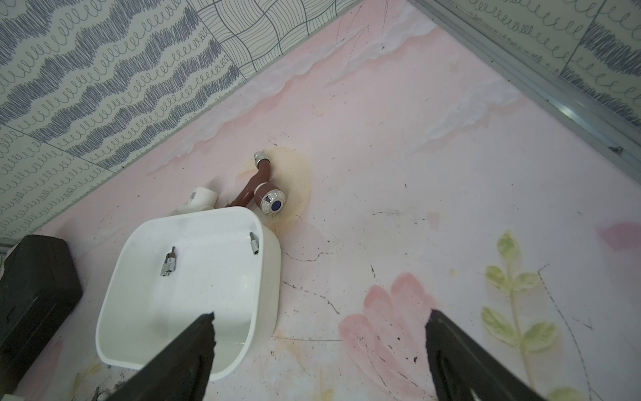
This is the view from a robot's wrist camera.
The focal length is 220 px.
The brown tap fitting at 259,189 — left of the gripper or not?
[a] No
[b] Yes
[b] Yes

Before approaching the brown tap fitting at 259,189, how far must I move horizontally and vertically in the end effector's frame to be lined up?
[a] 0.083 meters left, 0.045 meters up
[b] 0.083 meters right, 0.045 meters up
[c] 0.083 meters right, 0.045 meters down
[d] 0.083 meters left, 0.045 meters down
[d] 0.083 meters left, 0.045 meters down

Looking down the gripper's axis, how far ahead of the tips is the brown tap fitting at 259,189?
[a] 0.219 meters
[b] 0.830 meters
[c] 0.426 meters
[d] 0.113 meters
[a] 0.219 meters

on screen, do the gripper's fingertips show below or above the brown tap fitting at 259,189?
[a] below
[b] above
[a] below

